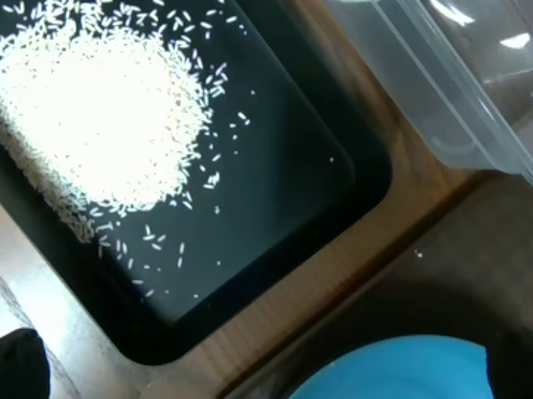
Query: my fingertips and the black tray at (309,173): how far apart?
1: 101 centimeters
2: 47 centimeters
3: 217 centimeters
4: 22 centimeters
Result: 4
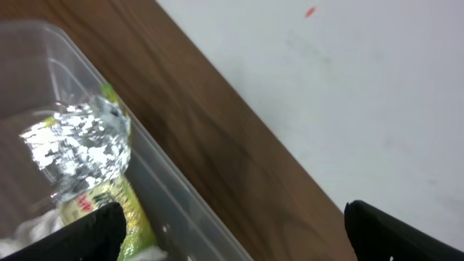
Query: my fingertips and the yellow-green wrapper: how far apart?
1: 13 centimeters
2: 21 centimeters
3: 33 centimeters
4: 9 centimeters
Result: 1
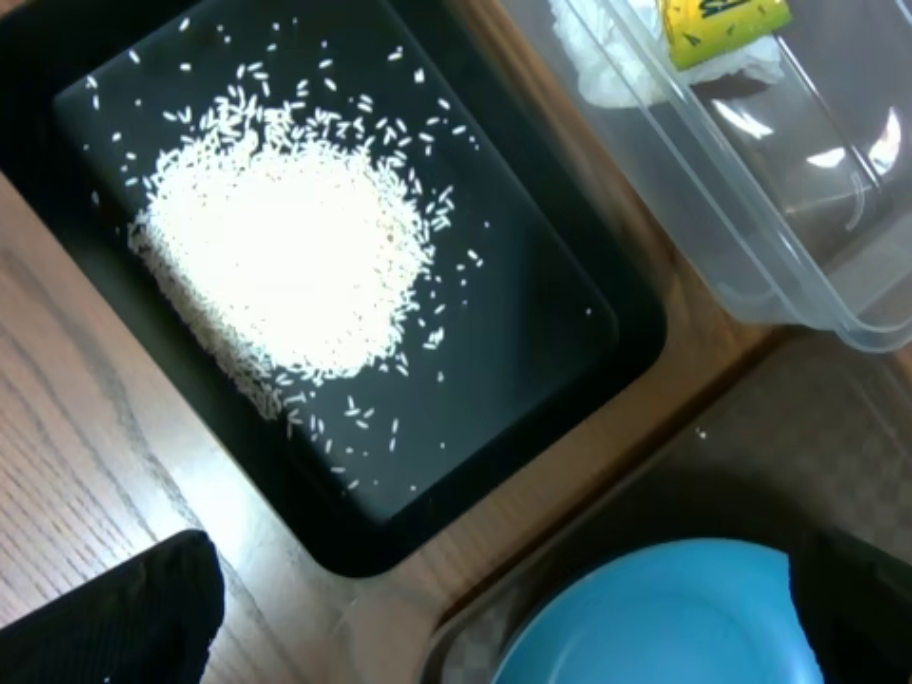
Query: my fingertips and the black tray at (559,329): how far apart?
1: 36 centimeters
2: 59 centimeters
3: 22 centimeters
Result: 3
